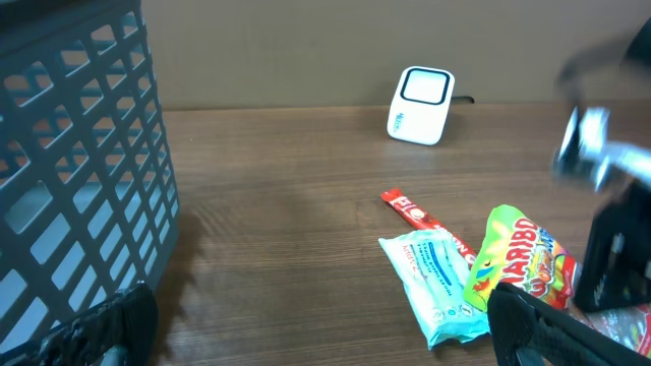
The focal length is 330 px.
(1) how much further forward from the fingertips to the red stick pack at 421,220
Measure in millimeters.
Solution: 270
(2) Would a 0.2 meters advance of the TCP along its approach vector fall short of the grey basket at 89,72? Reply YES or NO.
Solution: NO.
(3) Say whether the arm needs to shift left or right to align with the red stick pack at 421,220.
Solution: right
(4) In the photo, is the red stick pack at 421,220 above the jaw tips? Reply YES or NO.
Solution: YES.
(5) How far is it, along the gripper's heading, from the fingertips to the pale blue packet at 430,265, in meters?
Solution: 0.194
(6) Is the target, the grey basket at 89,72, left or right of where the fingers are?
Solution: left
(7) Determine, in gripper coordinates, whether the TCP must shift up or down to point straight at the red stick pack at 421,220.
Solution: down
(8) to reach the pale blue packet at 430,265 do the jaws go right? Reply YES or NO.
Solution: YES.
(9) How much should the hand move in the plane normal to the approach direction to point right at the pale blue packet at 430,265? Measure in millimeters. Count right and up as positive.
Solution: 106, -150
